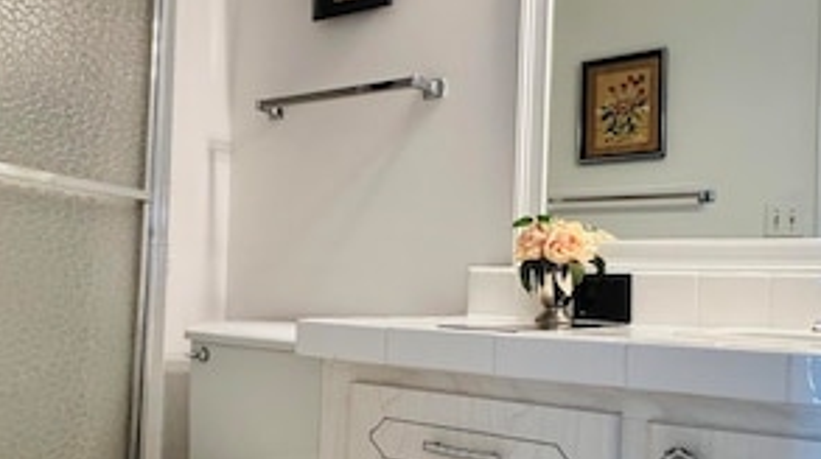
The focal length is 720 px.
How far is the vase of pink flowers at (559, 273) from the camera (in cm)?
126.8
